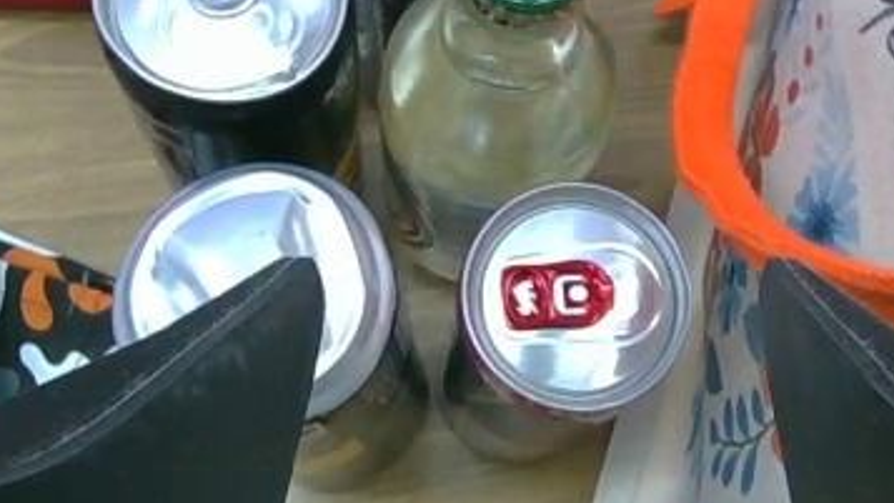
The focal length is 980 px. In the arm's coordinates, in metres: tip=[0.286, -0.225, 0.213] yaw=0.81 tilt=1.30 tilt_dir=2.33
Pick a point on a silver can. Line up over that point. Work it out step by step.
Silver can: pixel (577, 294)
Spot straight below the gripper: (492, 373)
Error right in the picture ≈ 0.017 m
Error up in the picture ≈ 0.018 m
Picture right, in the arm's axes = (cos(yaw), sin(yaw)) = (cos(0.81), sin(0.81)) = (0.689, 0.724)
Picture up, in the arm's axes = (-sin(yaw), cos(yaw)) = (-0.724, 0.689)
Move = error right · picture right + error up · picture up = 0.017 · (0.689, 0.724) + 0.018 · (-0.724, 0.689) = (-0.001, 0.025) m
Goal = tip + move = (0.286, -0.225) + (-0.001, 0.025) = (0.285, -0.200) m
Length of the move = √((-0.001)² + 0.025²) = 0.025 m
Already lined up (within 0.02 m)? 0.025 ≥ 0.02, so no
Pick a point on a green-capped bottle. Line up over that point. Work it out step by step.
Green-capped bottle: pixel (499, 93)
Spot straight below the gripper: (492, 373)
Error right in the picture ≈ 0.000 m
Error up in the picture ≈ 0.067 m
Picture right, in the arm's axes = (cos(yaw), sin(yaw)) = (cos(0.81), sin(0.81)) = (0.689, 0.724)
Picture up, in the arm's axes = (-sin(yaw), cos(yaw)) = (-0.724, 0.689)
Move = error right · picture right + error up · picture up = 0.000 · (0.689, 0.724) + 0.067 · (-0.724, 0.689) = (-0.049, 0.046) m
Goal = tip + move = (0.286, -0.225) + (-0.049, 0.046) = (0.237, -0.179) m
Length of the move = √((-0.049)² + 0.046²) = 0.067 m
Already lined up (within 0.02 m)? 0.067 ≥ 0.02, so no
